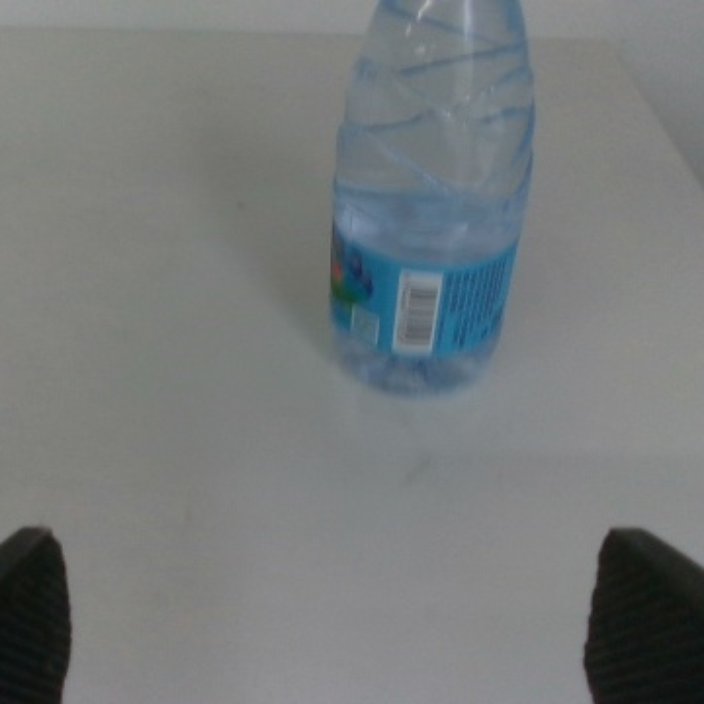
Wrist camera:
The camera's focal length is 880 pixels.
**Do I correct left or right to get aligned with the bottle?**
right

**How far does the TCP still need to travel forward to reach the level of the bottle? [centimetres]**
17

